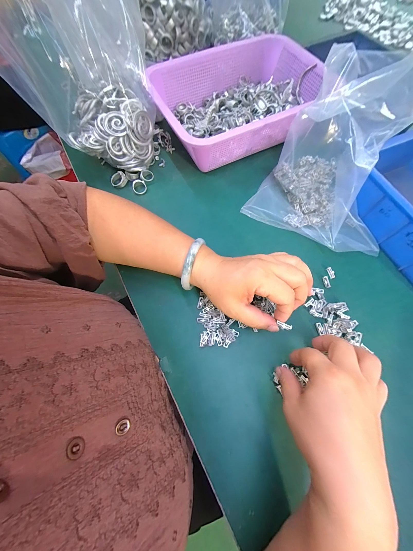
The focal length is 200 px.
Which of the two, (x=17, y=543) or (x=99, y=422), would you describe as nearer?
(x=17, y=543)

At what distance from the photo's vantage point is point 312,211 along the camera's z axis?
324mm

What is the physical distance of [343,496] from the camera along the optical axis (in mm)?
128

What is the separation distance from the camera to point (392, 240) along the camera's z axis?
0.289 metres

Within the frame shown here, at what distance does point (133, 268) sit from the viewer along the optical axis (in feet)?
0.965

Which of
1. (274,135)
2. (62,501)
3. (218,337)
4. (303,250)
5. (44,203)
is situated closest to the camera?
(62,501)

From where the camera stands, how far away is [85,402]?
0.165 meters

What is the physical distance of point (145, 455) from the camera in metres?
0.180

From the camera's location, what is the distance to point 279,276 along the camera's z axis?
0.659 feet

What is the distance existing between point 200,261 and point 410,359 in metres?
0.294

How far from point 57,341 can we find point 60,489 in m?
0.098

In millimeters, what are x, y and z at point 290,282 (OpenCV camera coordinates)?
(85, 7, 202)

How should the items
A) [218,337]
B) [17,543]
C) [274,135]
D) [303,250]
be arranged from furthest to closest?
[274,135], [303,250], [218,337], [17,543]

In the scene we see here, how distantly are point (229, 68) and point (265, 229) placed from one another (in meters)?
0.350

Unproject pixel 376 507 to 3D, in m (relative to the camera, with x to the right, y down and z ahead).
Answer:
(0.109, 0.148, 0.127)

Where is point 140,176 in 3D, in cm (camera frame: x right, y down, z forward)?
(-11.5, -17.4, 34.9)

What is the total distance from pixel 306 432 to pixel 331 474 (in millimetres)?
26

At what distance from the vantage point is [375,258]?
30.1 cm

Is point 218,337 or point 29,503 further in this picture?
point 218,337

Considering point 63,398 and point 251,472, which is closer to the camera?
point 63,398

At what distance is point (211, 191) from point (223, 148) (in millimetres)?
68

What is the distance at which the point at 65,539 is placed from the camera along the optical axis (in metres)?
0.124

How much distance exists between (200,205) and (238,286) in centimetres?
19.6
